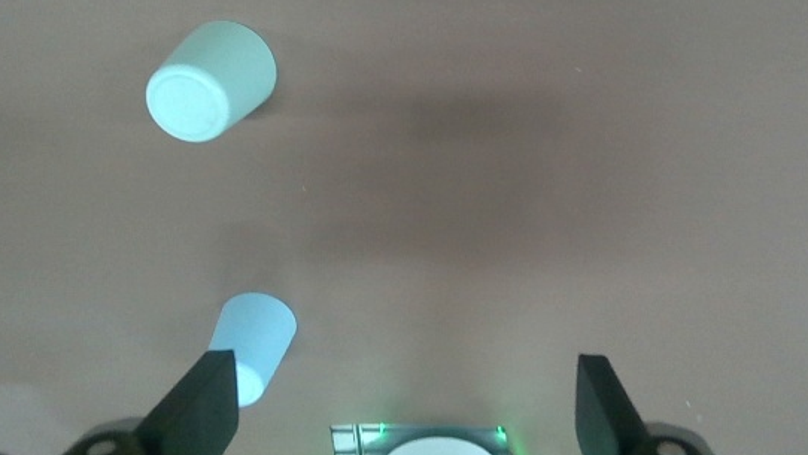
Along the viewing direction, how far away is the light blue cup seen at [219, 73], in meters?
From the viewpoint of this photo, the light blue cup seen at [219, 73] is 0.391 meters away.
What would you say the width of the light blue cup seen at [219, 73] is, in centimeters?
Edge to edge, the light blue cup seen at [219, 73] spans 6.4 centimeters.
